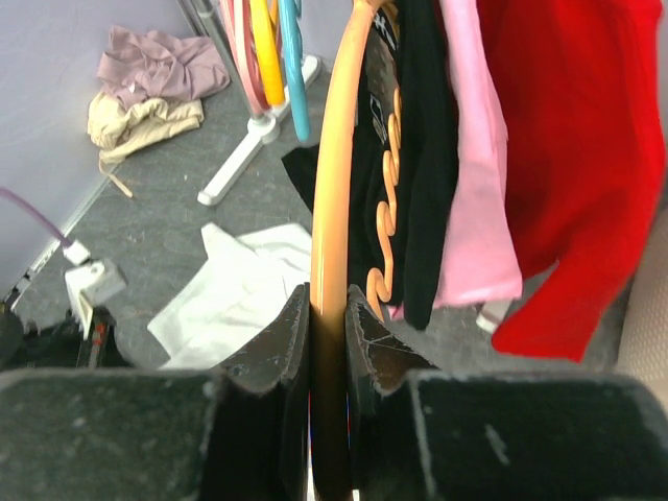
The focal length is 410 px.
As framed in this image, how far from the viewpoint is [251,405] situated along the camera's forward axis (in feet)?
0.142

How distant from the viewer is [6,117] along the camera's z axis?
681mm

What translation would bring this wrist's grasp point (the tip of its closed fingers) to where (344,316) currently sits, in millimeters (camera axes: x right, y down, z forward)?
(5, 2, -33)

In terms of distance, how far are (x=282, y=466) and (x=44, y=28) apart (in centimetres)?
88.2

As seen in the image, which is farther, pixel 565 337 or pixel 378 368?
pixel 565 337

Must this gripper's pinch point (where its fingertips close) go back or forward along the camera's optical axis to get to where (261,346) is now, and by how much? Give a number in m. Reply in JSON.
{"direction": "back", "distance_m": 0.060}

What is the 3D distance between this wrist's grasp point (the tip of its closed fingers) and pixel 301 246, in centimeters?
50.7

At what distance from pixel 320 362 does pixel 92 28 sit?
0.892 metres

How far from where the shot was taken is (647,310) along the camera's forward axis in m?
0.479

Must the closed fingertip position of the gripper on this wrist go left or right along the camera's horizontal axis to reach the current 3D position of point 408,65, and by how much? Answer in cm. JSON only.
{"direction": "right", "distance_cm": 4.8}

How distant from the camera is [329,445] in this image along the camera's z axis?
10.3 centimetres

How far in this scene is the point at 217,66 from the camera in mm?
854

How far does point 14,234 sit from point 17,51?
0.323 m

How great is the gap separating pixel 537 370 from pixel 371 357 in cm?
54.9

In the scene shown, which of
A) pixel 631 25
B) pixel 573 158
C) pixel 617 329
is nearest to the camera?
pixel 631 25

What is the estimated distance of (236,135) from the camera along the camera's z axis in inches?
31.34

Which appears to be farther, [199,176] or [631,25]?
[199,176]

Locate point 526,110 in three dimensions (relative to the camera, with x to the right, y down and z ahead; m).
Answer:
(0.156, -0.115, 0.327)

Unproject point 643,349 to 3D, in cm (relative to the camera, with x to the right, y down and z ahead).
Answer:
(35.5, 11.2, 46.2)

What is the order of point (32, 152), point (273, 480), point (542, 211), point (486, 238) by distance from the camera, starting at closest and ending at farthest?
point (273, 480) → point (486, 238) → point (542, 211) → point (32, 152)

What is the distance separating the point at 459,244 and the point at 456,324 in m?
0.293

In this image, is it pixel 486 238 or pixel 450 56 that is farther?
pixel 486 238

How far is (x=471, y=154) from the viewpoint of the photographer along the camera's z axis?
250 mm

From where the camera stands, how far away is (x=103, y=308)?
0.431 metres

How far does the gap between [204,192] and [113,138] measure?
23.2 centimetres

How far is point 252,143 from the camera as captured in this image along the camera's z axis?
755 mm

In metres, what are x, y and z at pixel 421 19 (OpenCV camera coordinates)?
(0.050, -0.134, 0.232)
